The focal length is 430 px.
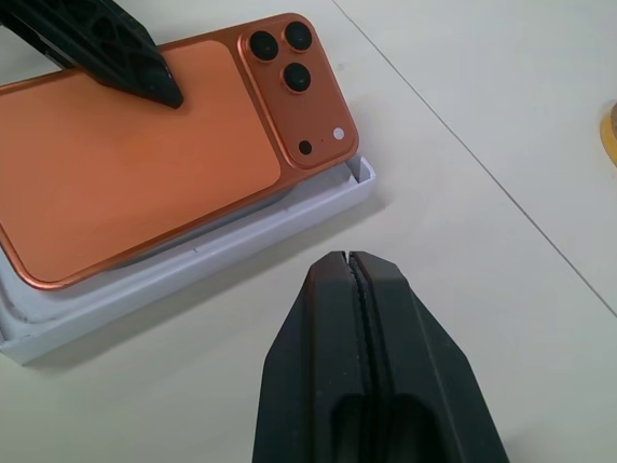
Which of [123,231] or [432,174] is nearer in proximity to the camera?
[123,231]

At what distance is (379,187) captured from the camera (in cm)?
24.7

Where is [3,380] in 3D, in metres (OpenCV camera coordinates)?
(-0.115, 0.056, 0.159)

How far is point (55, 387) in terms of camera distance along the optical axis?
0.528 ft

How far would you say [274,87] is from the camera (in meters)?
0.20

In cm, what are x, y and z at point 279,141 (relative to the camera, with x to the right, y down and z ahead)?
(-1.3, -4.2, 20.0)

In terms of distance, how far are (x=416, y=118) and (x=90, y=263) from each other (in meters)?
0.22

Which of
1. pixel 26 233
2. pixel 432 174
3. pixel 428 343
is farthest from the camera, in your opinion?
pixel 432 174

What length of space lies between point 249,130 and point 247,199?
32 mm

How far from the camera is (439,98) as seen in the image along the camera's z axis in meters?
0.30

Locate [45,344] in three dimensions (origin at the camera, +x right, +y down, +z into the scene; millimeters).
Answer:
(-102, 44, 163)

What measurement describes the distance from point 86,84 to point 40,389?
11.8 cm

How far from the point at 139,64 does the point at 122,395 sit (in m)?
0.13

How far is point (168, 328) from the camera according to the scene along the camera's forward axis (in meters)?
0.18

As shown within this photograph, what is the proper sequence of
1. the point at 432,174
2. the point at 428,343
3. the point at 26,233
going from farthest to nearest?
the point at 432,174
the point at 26,233
the point at 428,343

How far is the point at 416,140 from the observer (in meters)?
0.28

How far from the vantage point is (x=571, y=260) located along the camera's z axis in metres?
0.25

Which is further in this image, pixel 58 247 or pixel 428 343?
pixel 58 247

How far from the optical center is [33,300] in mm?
169

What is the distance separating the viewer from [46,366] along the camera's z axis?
16.4 cm

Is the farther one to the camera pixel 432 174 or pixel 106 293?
pixel 432 174

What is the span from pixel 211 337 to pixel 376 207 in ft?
0.37

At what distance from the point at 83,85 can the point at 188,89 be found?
4.1 centimetres
